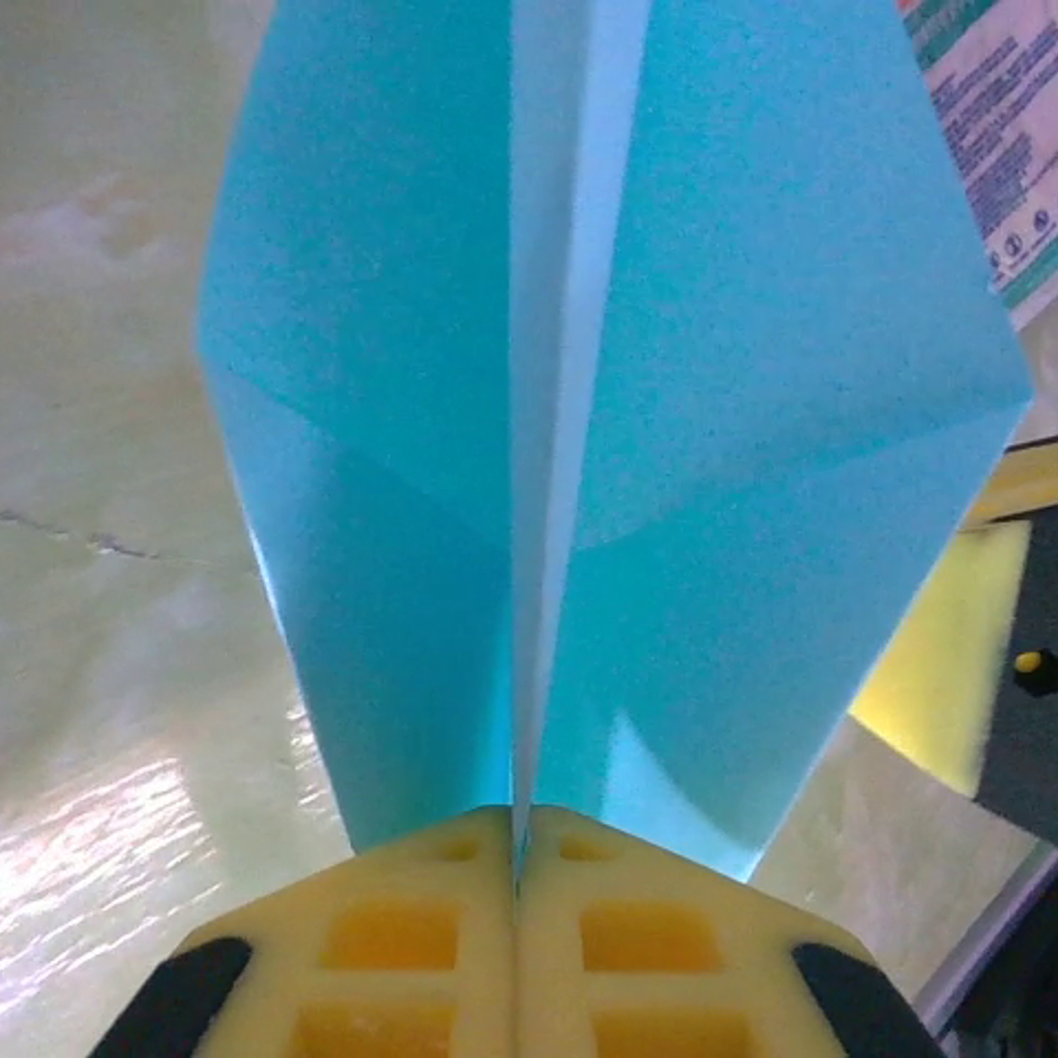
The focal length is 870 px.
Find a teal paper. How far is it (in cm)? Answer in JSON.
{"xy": [618, 380], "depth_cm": 7.3}
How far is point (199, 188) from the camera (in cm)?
11.4
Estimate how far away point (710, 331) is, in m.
0.071
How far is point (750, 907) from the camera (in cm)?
6.9
